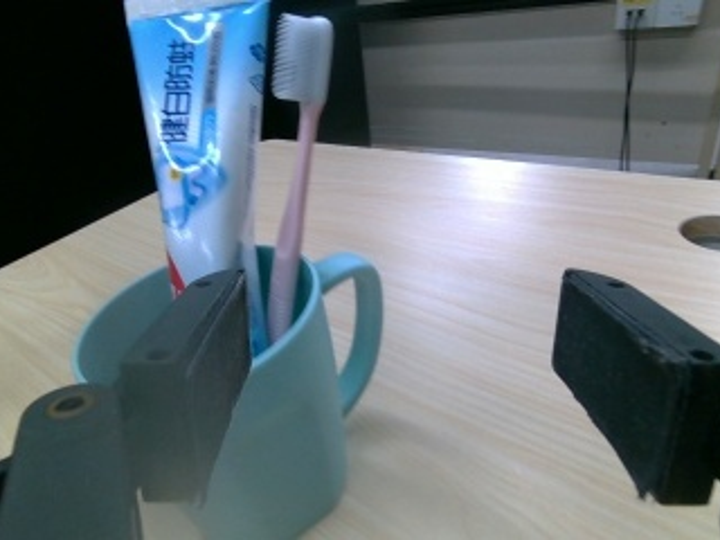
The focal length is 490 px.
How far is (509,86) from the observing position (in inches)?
54.78

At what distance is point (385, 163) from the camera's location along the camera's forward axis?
535 millimetres

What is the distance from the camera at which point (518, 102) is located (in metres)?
1.403

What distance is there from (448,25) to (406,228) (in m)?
1.219

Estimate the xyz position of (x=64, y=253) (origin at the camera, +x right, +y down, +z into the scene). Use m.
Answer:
(-0.295, -0.017, 0.485)

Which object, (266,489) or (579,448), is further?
(579,448)

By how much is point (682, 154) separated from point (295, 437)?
1.420 m

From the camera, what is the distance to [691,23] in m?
1.090

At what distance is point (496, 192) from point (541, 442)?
0.260 meters

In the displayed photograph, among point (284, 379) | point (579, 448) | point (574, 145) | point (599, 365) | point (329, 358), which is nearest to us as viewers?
point (599, 365)

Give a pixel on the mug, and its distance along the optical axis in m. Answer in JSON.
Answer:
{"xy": [277, 448], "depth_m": 0.168}

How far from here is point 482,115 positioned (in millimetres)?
1485

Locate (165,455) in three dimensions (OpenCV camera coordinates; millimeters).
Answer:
(-27, 26, 68)

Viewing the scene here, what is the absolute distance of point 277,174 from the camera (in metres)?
0.565

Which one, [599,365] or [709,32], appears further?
[709,32]

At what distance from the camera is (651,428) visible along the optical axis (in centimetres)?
7.1

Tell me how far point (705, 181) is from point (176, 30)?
41.0cm

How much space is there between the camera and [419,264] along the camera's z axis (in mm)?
356
